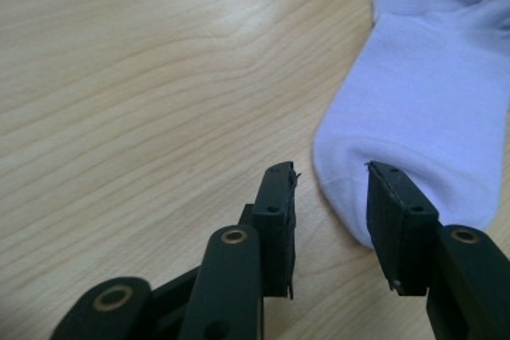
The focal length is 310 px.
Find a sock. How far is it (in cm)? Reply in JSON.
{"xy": [415, 116], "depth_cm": 14.5}
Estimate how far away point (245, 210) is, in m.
0.087
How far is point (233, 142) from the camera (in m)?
0.131
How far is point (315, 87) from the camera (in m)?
0.150
